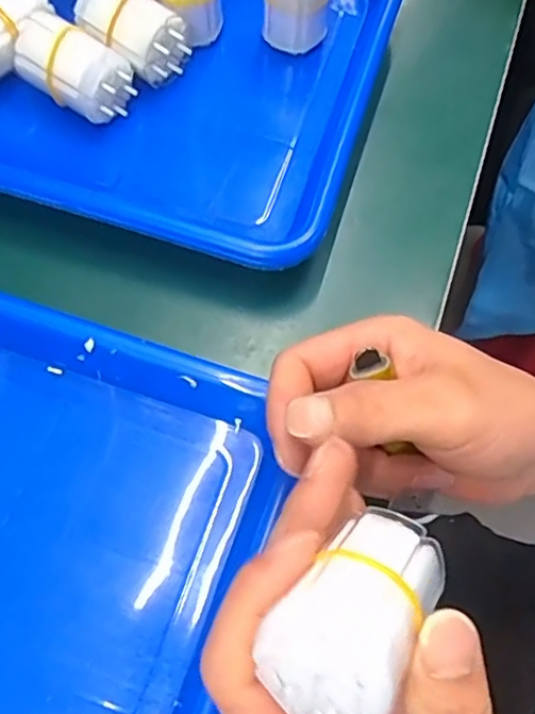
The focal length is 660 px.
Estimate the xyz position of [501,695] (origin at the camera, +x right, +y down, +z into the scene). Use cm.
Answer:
(14.4, 20.8, 39.3)

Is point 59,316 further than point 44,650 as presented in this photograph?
Yes

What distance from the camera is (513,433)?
0.796 ft

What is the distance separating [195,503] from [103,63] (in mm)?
241

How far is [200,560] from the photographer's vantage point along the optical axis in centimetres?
30.2

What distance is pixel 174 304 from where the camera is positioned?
36.9 cm

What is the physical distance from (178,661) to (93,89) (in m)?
0.296

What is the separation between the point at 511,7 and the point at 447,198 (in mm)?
169

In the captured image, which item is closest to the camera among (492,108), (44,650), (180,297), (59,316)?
(44,650)

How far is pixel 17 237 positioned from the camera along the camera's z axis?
38.0cm

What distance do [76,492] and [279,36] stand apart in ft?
0.968

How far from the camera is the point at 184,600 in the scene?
294 millimetres

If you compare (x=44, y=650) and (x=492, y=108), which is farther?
(x=492, y=108)

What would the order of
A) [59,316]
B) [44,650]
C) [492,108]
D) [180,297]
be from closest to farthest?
[44,650]
[59,316]
[180,297]
[492,108]

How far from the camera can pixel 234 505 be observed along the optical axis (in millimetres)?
313

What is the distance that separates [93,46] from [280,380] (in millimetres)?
233

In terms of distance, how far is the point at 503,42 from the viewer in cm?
44.4

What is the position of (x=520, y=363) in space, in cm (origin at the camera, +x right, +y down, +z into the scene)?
(37.1, 1.1, 96.5)

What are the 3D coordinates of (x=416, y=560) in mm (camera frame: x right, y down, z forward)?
(46, 62, 199)

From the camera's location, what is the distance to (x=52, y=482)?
315mm

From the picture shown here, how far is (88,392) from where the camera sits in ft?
1.094

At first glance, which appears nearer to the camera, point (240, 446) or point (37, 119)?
point (240, 446)

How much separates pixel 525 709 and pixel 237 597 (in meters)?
0.298
